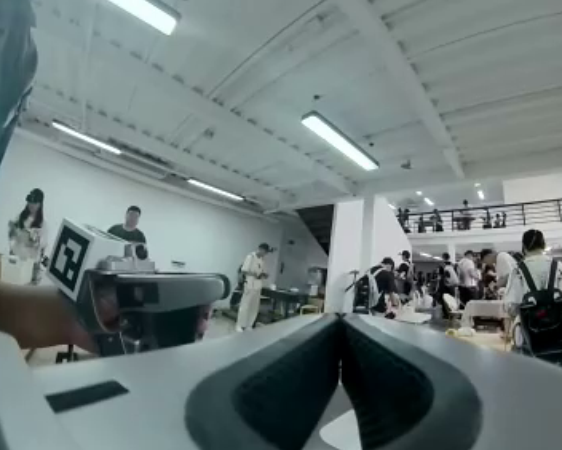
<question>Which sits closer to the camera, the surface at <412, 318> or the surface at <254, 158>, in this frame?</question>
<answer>surface at <412, 318></answer>
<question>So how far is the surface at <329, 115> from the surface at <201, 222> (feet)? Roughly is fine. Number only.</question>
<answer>12</answer>
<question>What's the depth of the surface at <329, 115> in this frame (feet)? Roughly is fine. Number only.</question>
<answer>8</answer>
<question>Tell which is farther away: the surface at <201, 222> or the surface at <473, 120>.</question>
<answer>surface at <201, 222></answer>
